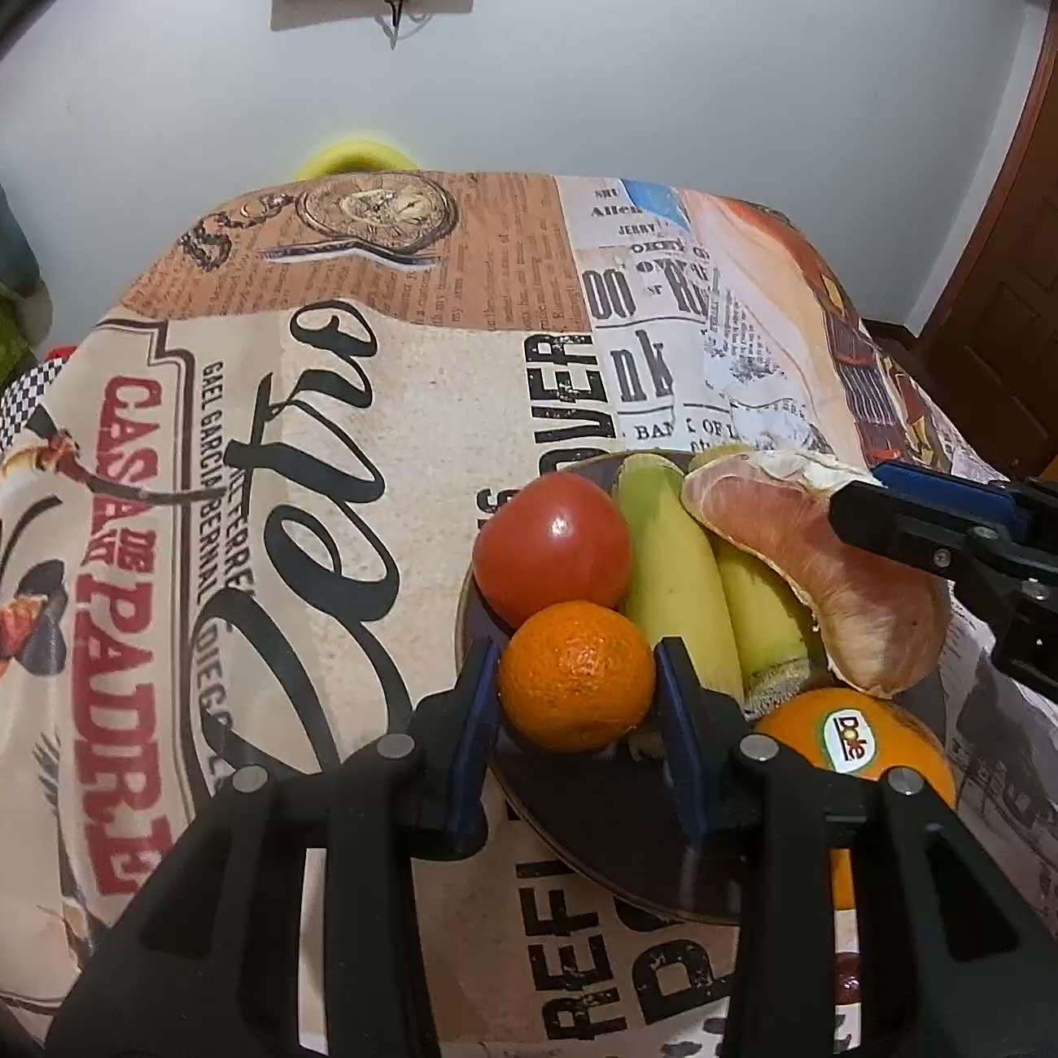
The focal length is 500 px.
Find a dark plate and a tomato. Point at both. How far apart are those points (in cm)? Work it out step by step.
Dark plate: pixel (604, 810), depth ≈ 12.1 cm
Tomato: pixel (559, 541), depth ≈ 13.6 cm
Difference across the image ≈ 7.5 cm
Depth difference = 13.6 − 12.1 = 1.5 cm
Total distance = √(difference across the image² + depth difference²) = √(7.5² + 1.5²) = 7.6 cm
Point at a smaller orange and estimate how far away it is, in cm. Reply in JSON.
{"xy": [577, 670], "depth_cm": 10.2}
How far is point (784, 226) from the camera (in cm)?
41.2
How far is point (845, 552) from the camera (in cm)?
13.8
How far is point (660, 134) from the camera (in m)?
0.916
